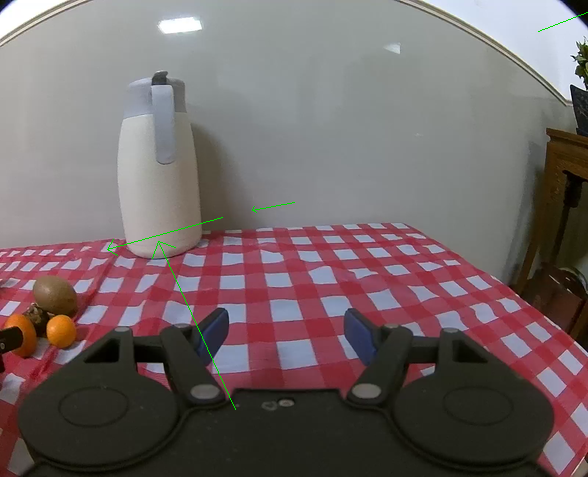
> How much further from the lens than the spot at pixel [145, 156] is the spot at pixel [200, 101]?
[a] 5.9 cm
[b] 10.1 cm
b
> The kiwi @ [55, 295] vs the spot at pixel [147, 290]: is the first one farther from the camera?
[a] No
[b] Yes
a
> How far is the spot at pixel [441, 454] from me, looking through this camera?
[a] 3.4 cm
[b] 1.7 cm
a
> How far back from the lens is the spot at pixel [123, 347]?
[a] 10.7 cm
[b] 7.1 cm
b
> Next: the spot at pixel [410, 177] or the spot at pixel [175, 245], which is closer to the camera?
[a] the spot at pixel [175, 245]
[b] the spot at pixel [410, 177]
a
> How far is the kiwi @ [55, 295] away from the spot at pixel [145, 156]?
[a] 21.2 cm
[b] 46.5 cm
a
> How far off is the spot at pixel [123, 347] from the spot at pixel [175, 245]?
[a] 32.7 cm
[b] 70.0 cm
a
